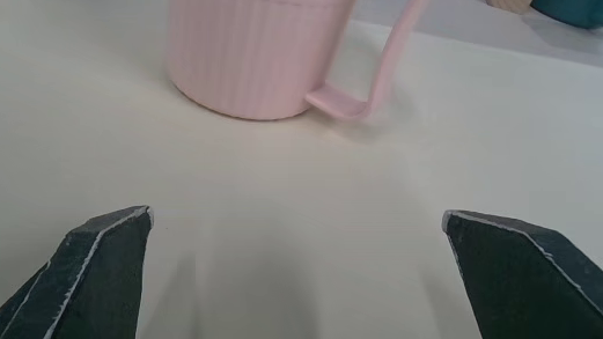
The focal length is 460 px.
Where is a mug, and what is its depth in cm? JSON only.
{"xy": [264, 5], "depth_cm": 15.8}
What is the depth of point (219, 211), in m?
0.15
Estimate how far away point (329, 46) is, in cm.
18.3
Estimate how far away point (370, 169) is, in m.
0.19
